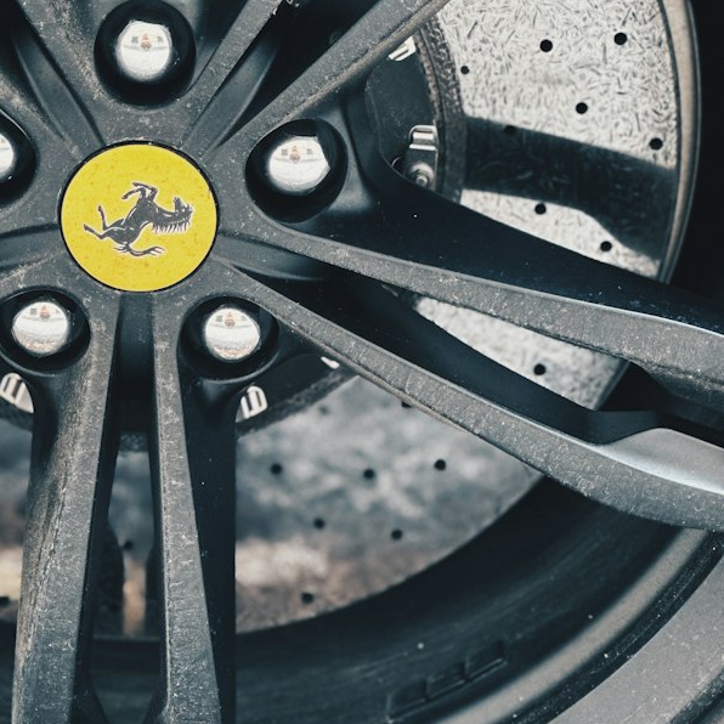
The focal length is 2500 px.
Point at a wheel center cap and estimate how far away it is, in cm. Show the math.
Pixel: (139, 216)
Edges: (62, 210), (216, 225)
Apparent size = √((216 − 62)² + (225 − 210)²) = 155 px
True size ≈ 5.6 cm
Depth = focal length × true size / apparent size = 2500 × 5.6 / 155 = 90.3 cm
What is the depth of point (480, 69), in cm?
101.3
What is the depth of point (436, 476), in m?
1.091
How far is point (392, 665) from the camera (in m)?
1.059
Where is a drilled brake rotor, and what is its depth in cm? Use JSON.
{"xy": [493, 89], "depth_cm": 101.6}
